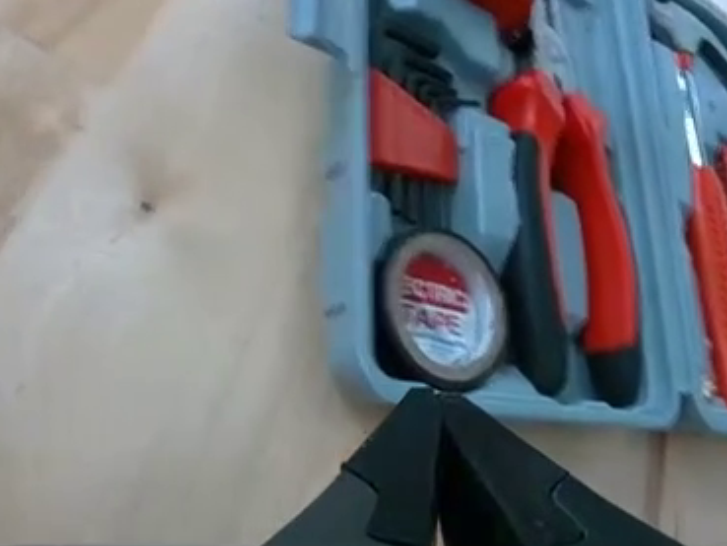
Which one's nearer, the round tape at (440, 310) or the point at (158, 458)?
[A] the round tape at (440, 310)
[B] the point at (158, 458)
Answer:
B
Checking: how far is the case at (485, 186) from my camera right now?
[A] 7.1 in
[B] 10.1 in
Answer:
A
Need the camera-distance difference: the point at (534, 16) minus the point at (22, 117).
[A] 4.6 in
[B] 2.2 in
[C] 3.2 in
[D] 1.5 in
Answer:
C
